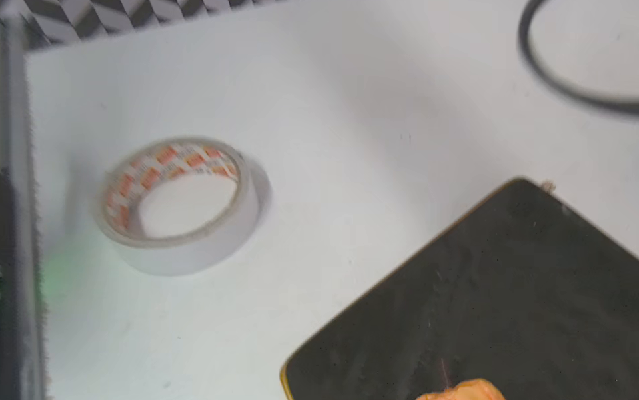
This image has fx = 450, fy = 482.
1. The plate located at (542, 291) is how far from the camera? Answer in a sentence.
The depth of the plate located at (542, 291) is 24.9 cm.
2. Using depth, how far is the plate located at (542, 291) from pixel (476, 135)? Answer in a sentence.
From the plate located at (542, 291) to pixel (476, 135) it is 14.5 cm.
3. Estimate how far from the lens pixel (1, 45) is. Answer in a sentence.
Pixel (1, 45) is at a depth of 46.6 cm.
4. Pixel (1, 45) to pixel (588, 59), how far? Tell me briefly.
Straight-line distance, pixel (1, 45) to pixel (588, 59): 54.0 cm.
